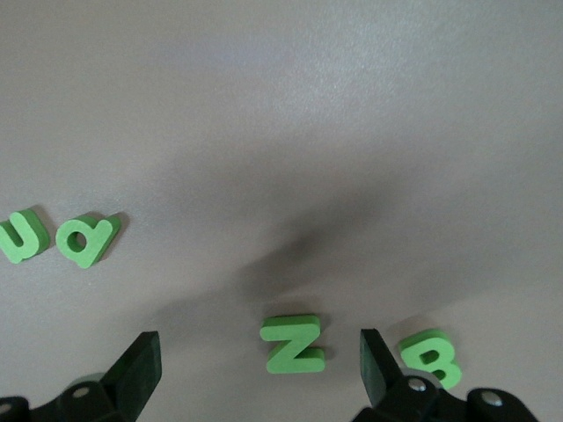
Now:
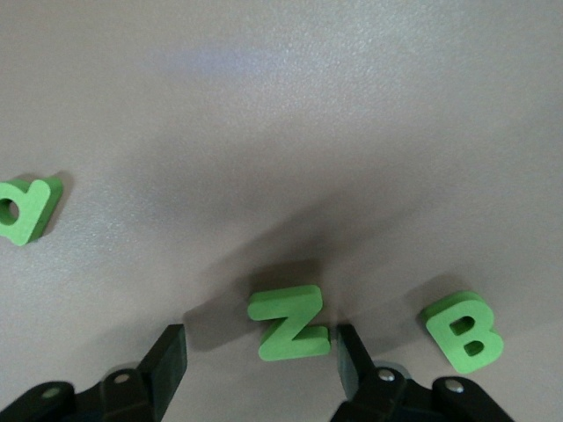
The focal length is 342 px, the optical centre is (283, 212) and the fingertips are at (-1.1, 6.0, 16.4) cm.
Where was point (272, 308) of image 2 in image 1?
[279, 332]
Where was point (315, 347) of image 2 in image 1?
[312, 365]
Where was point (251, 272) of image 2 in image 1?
[264, 301]
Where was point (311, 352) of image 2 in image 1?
[309, 369]
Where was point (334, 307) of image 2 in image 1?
[329, 334]
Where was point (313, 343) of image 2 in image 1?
[311, 362]
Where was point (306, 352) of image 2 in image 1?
[305, 368]
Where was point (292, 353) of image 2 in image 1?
[294, 369]
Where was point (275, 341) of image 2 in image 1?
[280, 358]
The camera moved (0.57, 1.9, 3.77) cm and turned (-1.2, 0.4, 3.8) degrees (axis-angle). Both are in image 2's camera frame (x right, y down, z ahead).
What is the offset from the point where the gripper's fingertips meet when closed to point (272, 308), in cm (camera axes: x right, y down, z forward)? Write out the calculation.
In image 1: (279, 332)
Lens distortion: small
With the camera's turn undone = (279, 332) rotated by (1.2, -0.4, -3.8) degrees = (284, 324)
Parallax in y = 324 - 308 = 16 px
Pixels from centre = 324 - 212 = 112 px
Depth = (focal length * move down - pixels from centre * move ahead) / parallax = (342 * 1.9 - 112 * 3.77) / 16 = (649.8 - 422.24) / 16 = 227.56 / 16 = 14.2 cm
Right of the camera = (x - centre x) * depth / focal length = (272 - 283) * 14.2 / 342 = -0.5 cm
Down from the camera = (y - centre y) * depth / focal length = (308 - 212) * 14.2 / 342 = 4.0 cm
Offset = (right, down, depth) - fingertips = (-0.5, 4.0, 14.2) - (-1.1, 6.0, 16.4) = (0.6, -2.0, -2.2) cm
If I closed now, would that point be between the fingertips? no
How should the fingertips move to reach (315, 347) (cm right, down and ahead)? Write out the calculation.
In image 1: (312, 365)
Lens distortion: small
With the camera's turn undone = (312, 365) rotated by (1.2, -0.4, -3.8) degrees = (319, 354)
Parallax in y = 354 - 347 = 7 px, too small to triangulate
Depth by eye: about 14.4 cm
Right of the camera = (x - centre x) * depth / focal length = (315 - 283) * 14.4 / 342 = 1.3 cm
Down from the camera = (y - centre y) * depth / focal length = (347 - 212) * 14.4 / 342 = 5.7 cm
Offset = (right, down, depth) - fingertips = (1.3, 5.7, 14.4) - (-1.1, 6.0, 16.4) = (2.4, -0.3, -2.0) cm
If I closed now, would that point be between the fingertips? maybe
